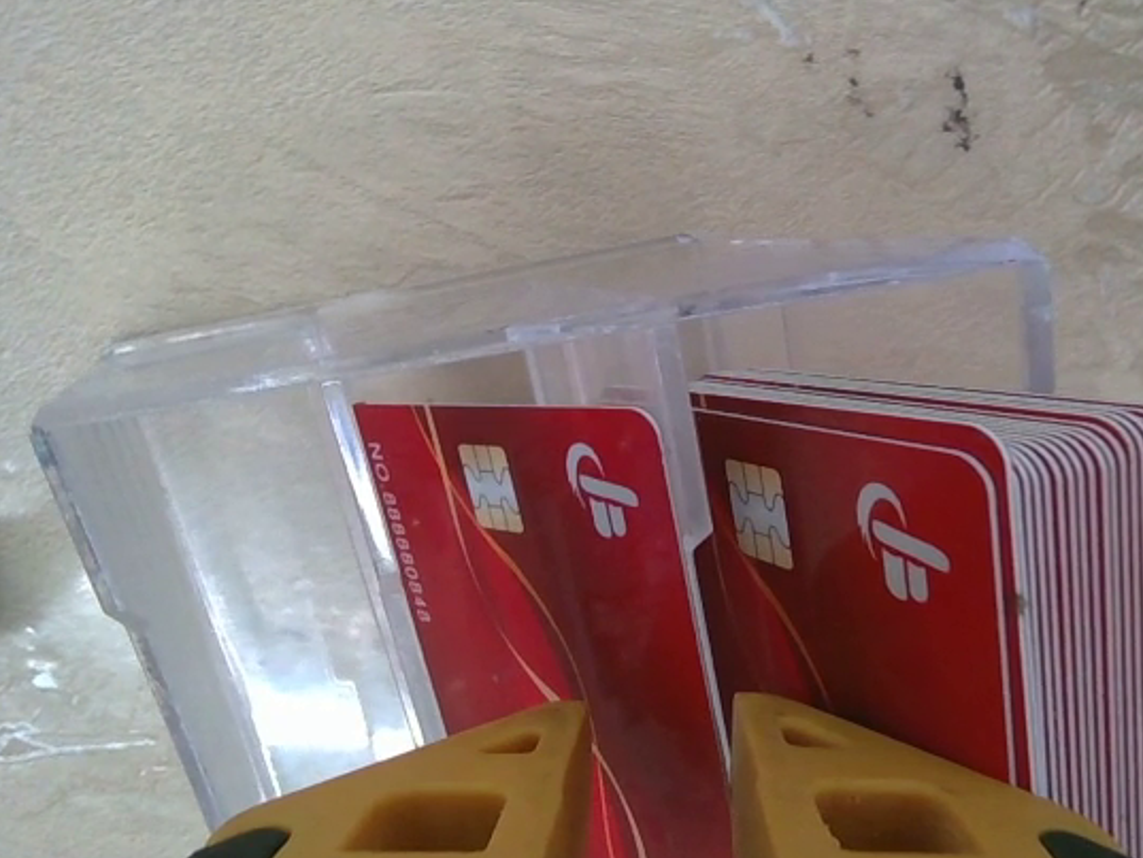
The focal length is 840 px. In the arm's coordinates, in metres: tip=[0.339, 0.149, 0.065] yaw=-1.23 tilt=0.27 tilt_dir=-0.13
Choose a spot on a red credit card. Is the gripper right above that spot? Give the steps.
Red credit card: at (531, 524)
Going straight down, the gripper lands at: (663, 735)
Offset right in the picture ≈ -0.014 m
Offset up in the picture ≈ 0.022 m
Picture right, in the arm's axes = (cos(yaw), sin(yaw)) = (cos(-1.23), sin(-1.23)) = (0.334, -0.942)
Picture up, in the arm's axes = (-sin(yaw), cos(yaw)) = (0.942, 0.334)
Move = offset right · picture right + offset up · picture up = -0.014 · (0.334, -0.942) + 0.022 · (0.942, 0.334) = (0.016, 0.021) m
New position = tip + move = (0.339, 0.149) + (0.016, 0.021) = (0.355, 0.170) m
Length of the move = √(0.016² + 0.021²) = 0.026 m
Lined up (within 0.02 m)? 0.026 ≥ 0.02, so no
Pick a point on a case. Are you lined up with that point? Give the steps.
Case: at (205, 465)
Going straight down, the gripper lands at: (663, 735)
Offset right in the picture ≈ -0.069 m
Offset up in the picture ≈ 0.019 m
Picture right, in the arm's axes = (cos(yaw), sin(yaw)) = (cos(-1.23), sin(-1.23)) = (0.334, -0.942)
Picture up, in the arm's axes = (-sin(yaw), cos(yaw)) = (0.942, 0.334)
Move = offset right · picture right + offset up · picture up = -0.069 · (0.334, -0.942) + 0.019 · (0.942, 0.334) = (-0.005, 0.071) m
New position = tip + move = (0.339, 0.149) + (-0.005, 0.071) = (0.334, 0.220) m
Length of the move = √((-0.005)² + 0.071²) = 0.071 m
Lined up (within 0.02 m)? 0.071 ≥ 0.02, so no
